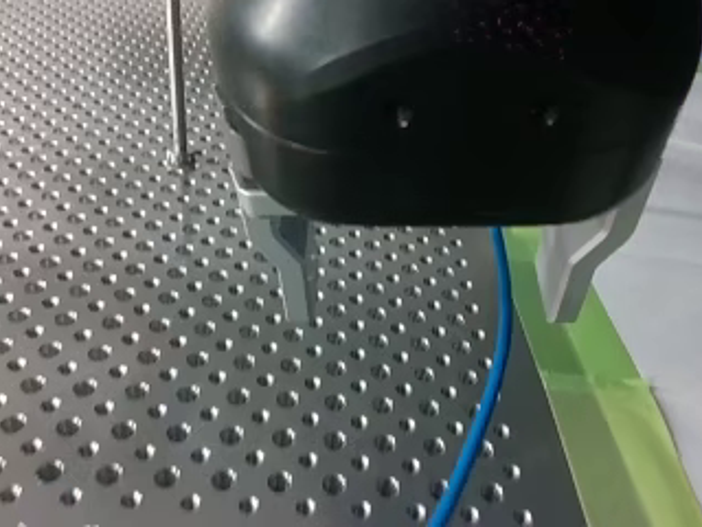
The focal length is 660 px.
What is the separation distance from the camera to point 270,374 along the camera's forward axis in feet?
0.940

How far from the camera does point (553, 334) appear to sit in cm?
32.9

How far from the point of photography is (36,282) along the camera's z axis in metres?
0.320

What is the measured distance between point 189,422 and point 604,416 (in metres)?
0.175

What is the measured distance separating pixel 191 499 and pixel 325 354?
8.9cm

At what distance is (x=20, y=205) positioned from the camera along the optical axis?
37.5 cm

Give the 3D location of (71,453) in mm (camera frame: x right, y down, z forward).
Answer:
(-101, 69, 244)

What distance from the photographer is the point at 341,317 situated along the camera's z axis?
1.056ft

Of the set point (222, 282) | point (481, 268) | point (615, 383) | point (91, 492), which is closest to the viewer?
point (91, 492)

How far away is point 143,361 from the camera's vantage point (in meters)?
0.288

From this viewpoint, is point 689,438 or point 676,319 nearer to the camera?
point 689,438

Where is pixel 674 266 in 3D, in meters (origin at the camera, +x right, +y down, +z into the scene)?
(0.197, 0.002, 0.400)

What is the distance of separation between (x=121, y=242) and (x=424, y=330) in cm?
16.3

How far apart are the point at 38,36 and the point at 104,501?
0.474 metres

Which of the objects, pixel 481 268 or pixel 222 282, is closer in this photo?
pixel 222 282

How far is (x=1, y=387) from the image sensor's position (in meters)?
0.266

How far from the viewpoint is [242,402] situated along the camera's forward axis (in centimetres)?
27.5

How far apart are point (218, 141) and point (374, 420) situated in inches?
10.13

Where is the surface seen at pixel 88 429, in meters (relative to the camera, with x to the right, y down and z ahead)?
(-0.098, 0.062, 0.254)

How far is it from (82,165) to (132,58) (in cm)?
18.6

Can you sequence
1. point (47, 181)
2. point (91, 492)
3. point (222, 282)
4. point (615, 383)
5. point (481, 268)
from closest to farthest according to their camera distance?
point (91, 492)
point (615, 383)
point (222, 282)
point (481, 268)
point (47, 181)

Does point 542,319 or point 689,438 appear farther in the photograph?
point 542,319

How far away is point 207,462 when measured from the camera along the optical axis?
24.7 centimetres
